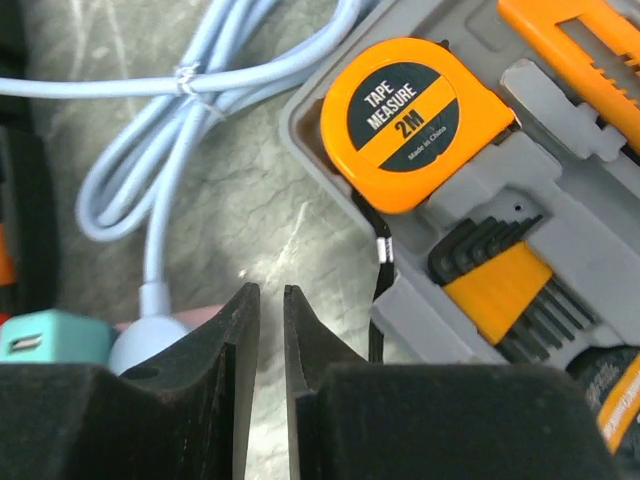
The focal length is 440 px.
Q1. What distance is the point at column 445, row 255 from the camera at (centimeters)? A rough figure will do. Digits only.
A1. 16

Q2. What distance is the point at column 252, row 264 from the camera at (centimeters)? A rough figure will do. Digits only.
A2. 21

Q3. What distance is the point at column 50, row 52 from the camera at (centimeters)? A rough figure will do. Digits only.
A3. 22

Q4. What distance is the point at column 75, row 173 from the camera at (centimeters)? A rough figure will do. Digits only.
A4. 22

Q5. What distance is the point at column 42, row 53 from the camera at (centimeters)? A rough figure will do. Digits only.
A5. 22

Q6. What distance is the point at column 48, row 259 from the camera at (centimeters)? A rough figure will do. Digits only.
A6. 22

